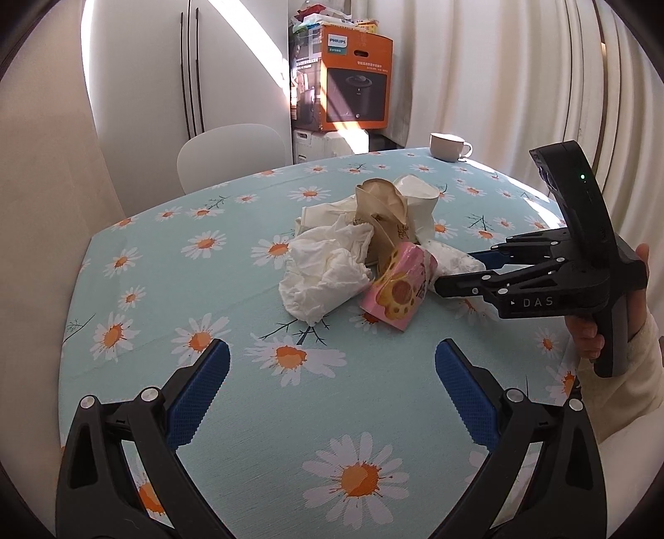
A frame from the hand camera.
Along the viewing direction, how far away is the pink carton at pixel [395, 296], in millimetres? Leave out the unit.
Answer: 183
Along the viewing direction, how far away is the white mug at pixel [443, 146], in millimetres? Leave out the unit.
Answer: 587
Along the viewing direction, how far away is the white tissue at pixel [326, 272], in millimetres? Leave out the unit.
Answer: 178
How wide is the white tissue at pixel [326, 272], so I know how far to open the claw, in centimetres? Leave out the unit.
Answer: 8.9
